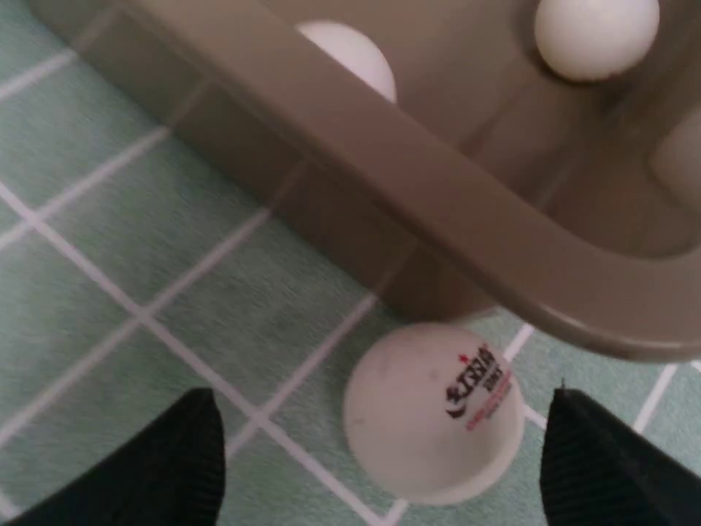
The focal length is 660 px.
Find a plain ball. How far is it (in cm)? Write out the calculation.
Position in the image: (596, 33)
Edges: (536, 40), (653, 40)
Size in the image = 653 − 536 = 117 px
Physical size ≈ 3.8 cm
Depth = focal length × physical size ÷ size in the image = 660 × 3.8 ÷ 117 = 21.4 cm
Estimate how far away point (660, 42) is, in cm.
27.3
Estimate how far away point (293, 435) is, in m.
0.165
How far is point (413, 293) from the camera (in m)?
0.164
